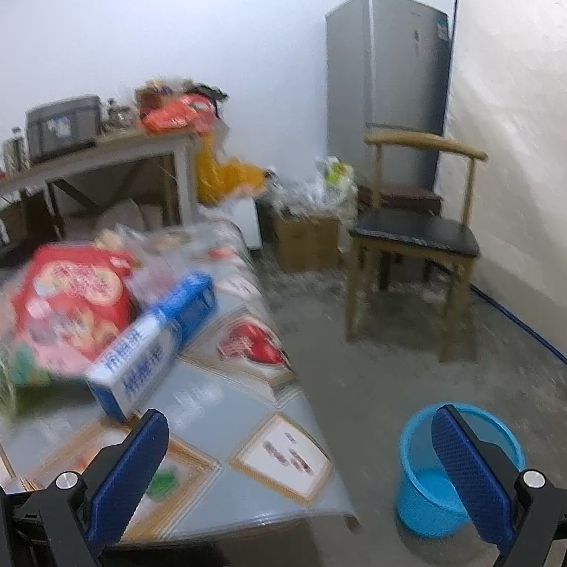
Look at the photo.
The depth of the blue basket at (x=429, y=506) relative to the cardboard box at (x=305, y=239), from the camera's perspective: closer.
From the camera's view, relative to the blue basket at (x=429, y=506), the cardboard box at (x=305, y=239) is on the left.
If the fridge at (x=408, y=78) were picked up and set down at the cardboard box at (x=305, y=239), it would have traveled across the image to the left.
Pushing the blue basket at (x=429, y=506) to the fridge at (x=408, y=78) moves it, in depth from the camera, farther
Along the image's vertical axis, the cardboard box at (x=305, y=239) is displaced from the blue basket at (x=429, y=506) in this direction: up.
